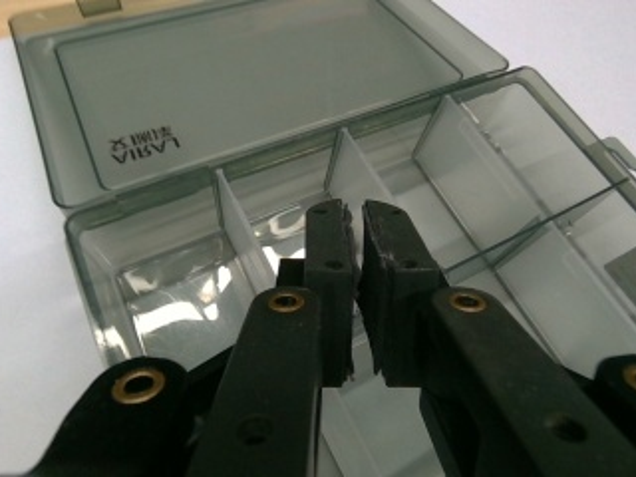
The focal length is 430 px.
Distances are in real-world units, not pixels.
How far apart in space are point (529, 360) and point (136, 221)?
13.0 cm

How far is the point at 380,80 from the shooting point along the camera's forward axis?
21.2cm

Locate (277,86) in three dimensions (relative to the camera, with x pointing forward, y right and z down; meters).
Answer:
(0.205, -0.019, -0.072)

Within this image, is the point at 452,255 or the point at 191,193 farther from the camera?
the point at 452,255

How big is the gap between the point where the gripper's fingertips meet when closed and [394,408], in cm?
7.5

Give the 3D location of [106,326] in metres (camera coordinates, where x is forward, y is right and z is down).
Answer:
(0.123, -0.060, 0.025)

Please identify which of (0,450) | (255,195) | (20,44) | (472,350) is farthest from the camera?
(20,44)

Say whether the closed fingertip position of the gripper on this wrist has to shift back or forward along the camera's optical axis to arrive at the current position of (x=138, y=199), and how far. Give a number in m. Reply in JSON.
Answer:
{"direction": "forward", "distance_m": 0.029}

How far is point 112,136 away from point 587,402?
7.15 inches

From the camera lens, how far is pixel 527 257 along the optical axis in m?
0.16

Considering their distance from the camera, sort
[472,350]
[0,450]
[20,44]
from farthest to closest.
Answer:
[20,44] > [0,450] > [472,350]

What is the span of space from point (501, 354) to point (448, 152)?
13.5 centimetres

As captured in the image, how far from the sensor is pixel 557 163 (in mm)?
188

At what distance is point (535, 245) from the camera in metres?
0.16

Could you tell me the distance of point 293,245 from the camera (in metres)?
0.18

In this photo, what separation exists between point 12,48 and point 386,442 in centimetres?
24.3

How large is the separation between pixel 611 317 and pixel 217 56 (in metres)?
0.20

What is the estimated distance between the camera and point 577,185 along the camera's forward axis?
18.2cm

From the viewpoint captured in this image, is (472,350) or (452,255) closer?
(472,350)

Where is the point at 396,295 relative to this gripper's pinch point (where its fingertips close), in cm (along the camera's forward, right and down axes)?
(-3.1, 0.3, 0.8)

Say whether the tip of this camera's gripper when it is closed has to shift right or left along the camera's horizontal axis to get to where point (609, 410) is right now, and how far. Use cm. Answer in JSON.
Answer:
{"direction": "right", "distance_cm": 2.9}

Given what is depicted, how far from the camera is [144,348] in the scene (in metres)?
0.15

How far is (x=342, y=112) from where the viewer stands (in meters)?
0.20

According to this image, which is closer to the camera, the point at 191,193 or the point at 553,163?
the point at 191,193

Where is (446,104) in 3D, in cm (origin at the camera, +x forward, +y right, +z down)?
(17.2, 5.1, -5.4)

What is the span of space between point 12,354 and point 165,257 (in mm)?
59

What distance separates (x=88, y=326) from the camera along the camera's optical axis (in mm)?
155
